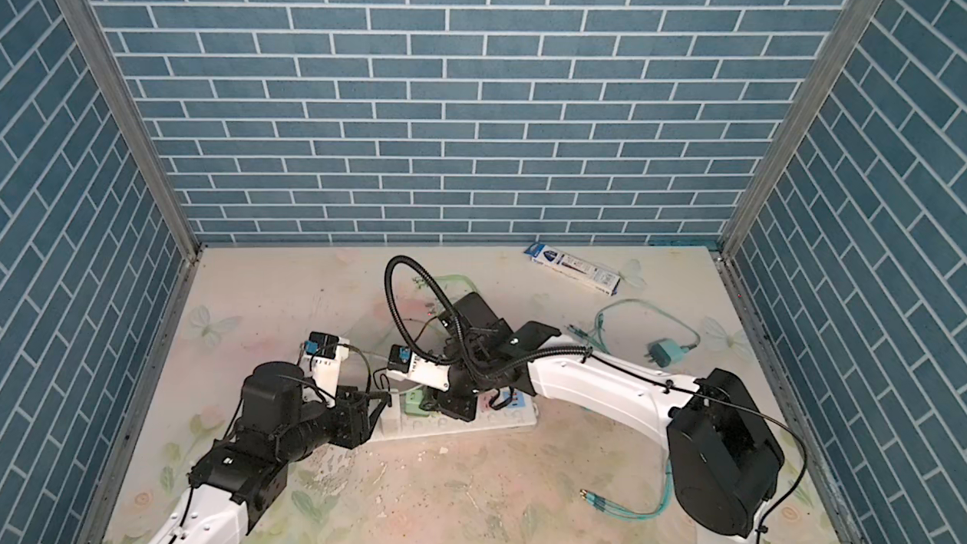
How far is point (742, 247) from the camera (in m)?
1.253
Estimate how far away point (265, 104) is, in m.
1.020
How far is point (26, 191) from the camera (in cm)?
78.1
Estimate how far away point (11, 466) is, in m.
0.743
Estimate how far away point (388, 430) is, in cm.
90.1
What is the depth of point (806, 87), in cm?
98.6
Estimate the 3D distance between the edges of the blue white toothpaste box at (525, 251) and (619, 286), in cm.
20.8
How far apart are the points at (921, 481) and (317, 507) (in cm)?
86.4
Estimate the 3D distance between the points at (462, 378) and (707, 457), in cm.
34.7
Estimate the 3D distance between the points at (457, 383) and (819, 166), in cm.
75.8
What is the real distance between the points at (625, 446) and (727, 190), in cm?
59.9
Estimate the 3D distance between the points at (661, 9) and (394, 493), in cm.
87.4
